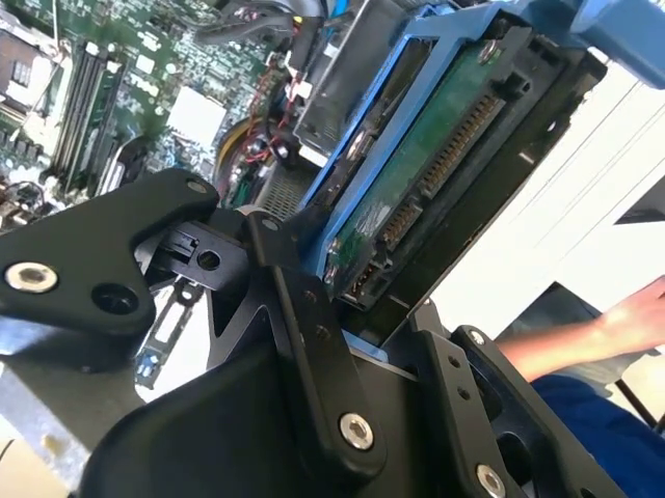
What distance is there between the surface at (x=197, y=66) and the surface at (x=259, y=251)? Reply in plain English.
Around 34.0 cm, point to point.

distance from the surface at (x=52, y=64) to the surface at (x=278, y=479)? Reply in plain English.
roughly 45.1 cm

how far away is the surface at (x=259, y=251) from the camera in this shot
Reply in plain English.
Its depth is about 10.0 cm.

For this image, is the surface at (x=278, y=479) less than 3 cm away from the camera?
nope

